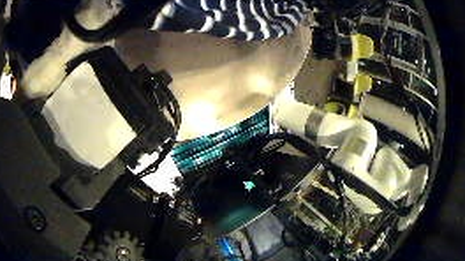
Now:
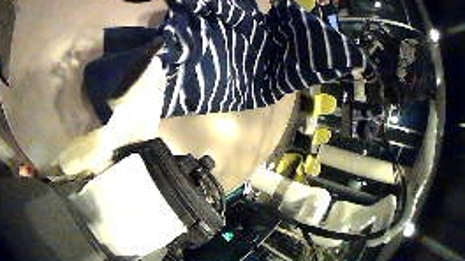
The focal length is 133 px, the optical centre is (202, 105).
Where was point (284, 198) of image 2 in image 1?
[318, 132]
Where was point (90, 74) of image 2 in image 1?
moved
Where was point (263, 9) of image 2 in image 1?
out of view
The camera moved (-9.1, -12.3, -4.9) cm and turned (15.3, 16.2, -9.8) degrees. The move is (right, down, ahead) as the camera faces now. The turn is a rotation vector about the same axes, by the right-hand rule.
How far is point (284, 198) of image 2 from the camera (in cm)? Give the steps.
In image 1: (318, 132)
Lens distortion: too large to triangulate
Depth ≈ 35.1 cm
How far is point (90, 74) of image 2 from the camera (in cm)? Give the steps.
In image 1: it moved, so can't triangulate
Depth ≈ 9.4 cm
